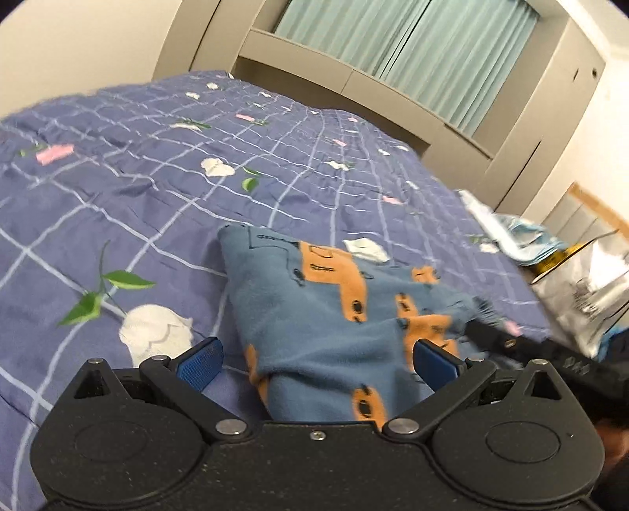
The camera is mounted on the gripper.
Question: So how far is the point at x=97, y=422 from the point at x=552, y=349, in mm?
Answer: Approx. 231 millimeters.

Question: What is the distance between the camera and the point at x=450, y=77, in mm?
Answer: Approx. 1762 millimeters.

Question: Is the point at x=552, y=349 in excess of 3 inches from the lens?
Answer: Yes.

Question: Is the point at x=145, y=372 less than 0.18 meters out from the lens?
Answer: Yes.

